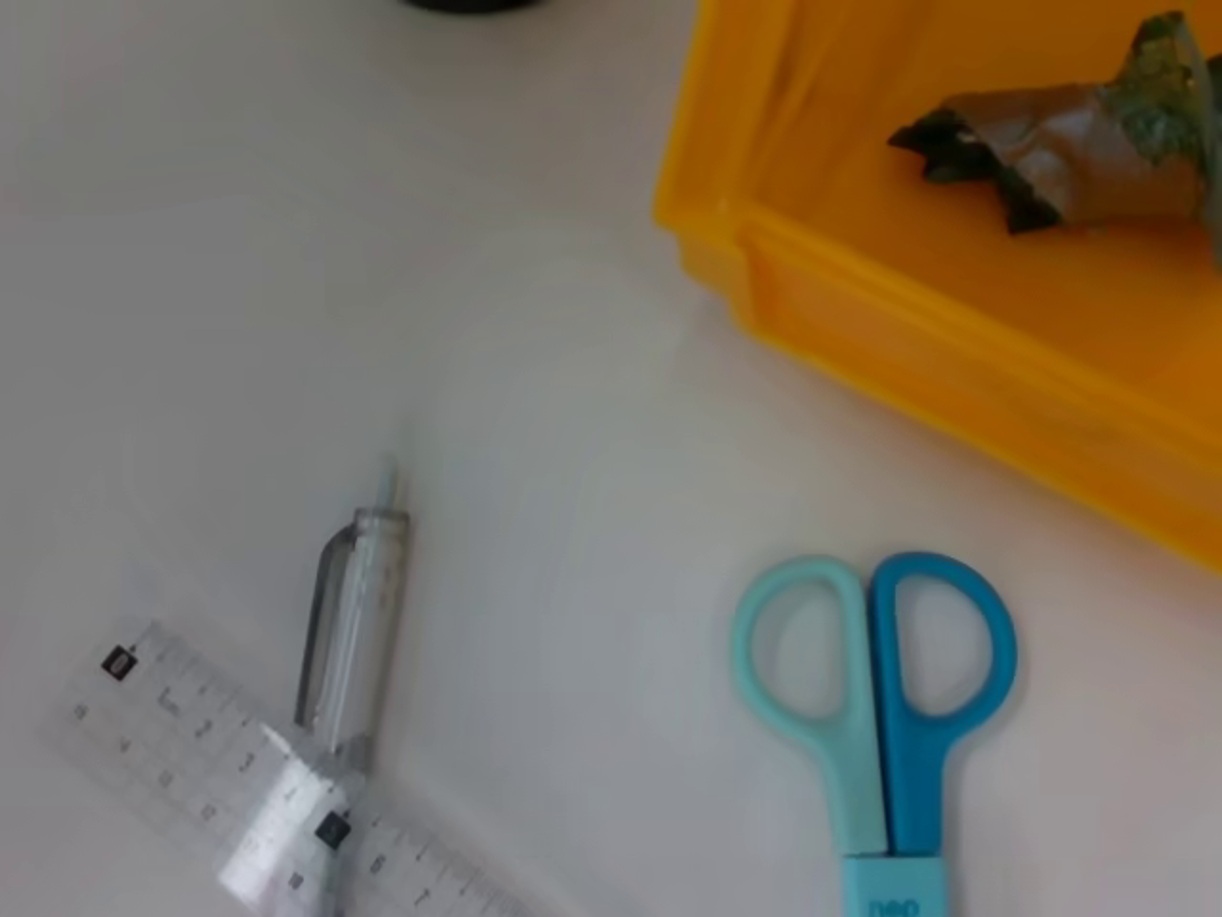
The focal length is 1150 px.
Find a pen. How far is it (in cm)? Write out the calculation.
Location: (354, 619)
Edges: (332, 755), (371, 506)
Apparent size = sqrt((371 - 332)^2 + (755 - 506)^2) = 252 px
Actual size ≈ 4.8 cm
Depth = focal length * actual size / apparent size = 1150 * 4.8 / 252 = 21.9 cm
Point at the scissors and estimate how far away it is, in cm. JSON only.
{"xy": [879, 669], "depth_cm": 21.8}
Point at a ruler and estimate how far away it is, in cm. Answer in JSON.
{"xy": [251, 812], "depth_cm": 21.7}
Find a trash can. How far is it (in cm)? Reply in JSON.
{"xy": [917, 287], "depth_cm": 17.6}
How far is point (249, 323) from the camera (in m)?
0.244
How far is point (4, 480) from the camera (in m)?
0.239
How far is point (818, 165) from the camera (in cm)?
24.1
